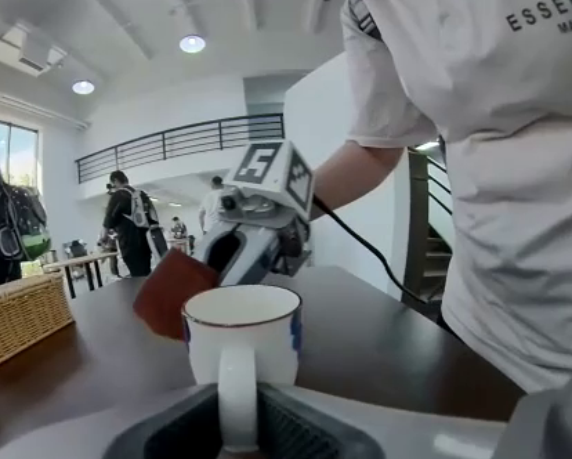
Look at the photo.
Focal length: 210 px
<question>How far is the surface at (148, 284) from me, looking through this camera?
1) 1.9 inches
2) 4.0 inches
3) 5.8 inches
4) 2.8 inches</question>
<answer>3)</answer>
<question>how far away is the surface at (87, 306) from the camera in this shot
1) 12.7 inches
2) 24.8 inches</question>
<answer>1)</answer>
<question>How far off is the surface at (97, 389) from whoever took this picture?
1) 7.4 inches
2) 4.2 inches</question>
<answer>2)</answer>
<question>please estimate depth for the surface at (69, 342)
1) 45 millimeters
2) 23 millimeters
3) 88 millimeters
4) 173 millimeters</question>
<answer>4)</answer>
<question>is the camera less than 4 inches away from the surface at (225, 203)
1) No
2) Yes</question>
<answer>1)</answer>
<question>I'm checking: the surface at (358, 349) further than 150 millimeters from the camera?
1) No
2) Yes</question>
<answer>2)</answer>
